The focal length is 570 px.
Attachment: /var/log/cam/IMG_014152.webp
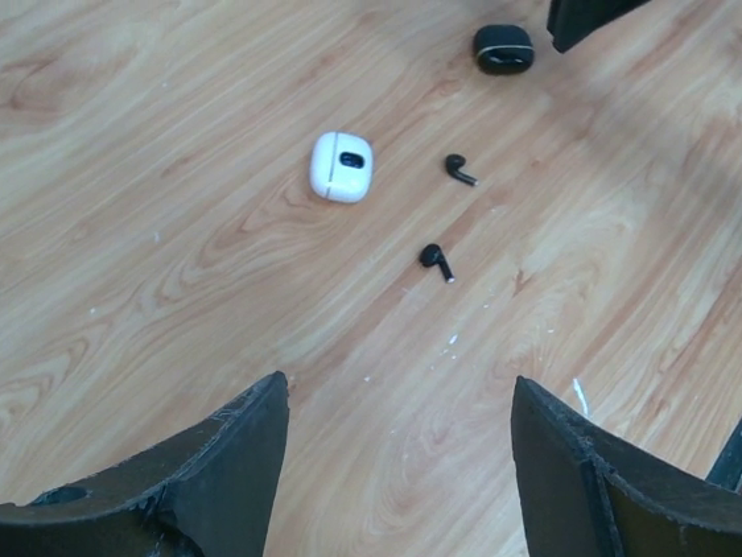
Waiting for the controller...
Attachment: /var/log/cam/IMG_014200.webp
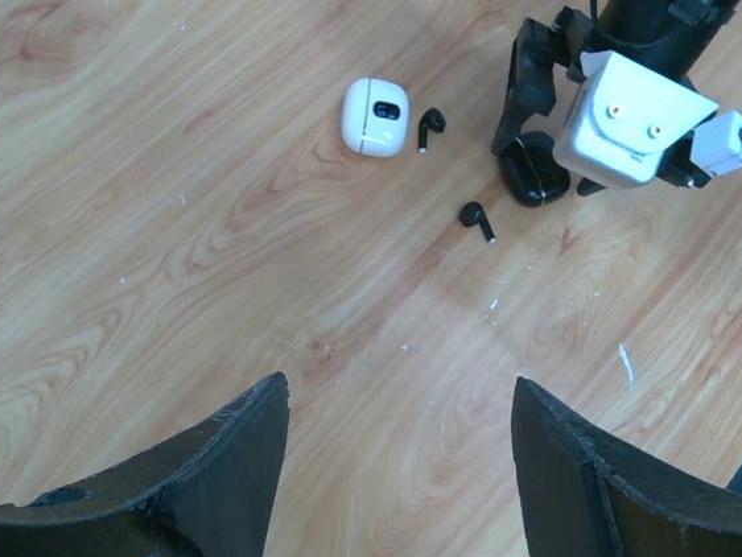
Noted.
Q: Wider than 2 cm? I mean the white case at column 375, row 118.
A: yes
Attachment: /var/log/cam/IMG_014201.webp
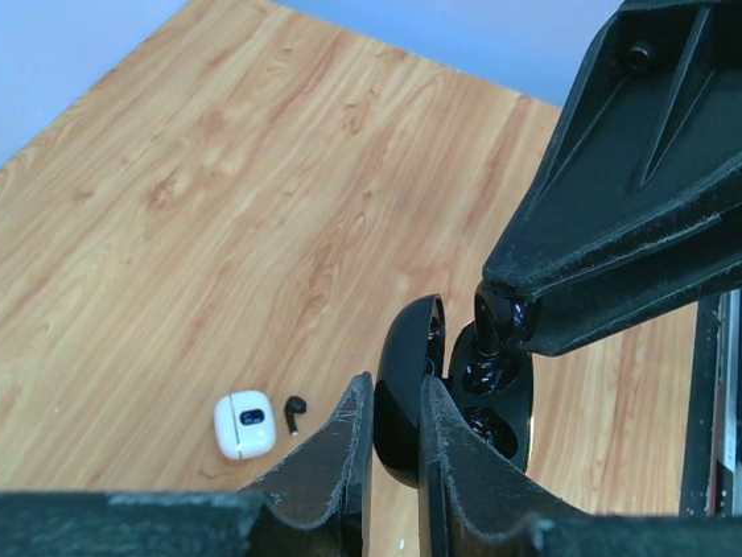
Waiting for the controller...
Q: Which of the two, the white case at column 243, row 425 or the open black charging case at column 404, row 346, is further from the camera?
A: the white case
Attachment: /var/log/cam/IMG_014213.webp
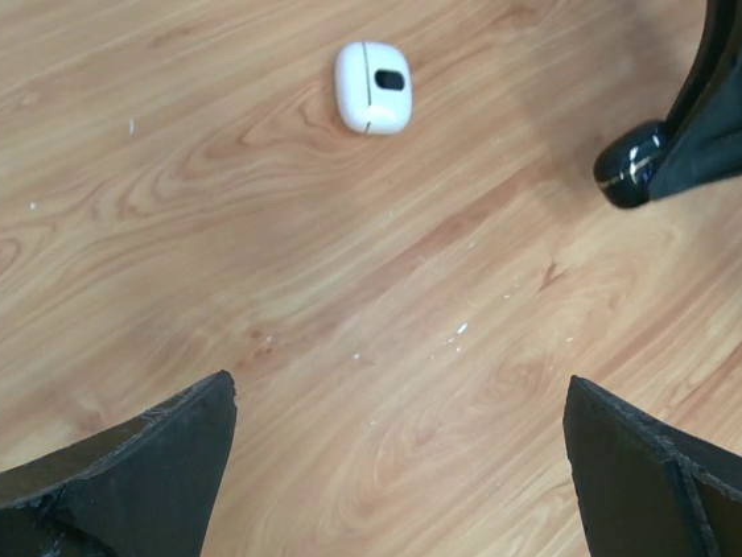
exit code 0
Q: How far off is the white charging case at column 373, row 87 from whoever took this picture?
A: 32.7 cm
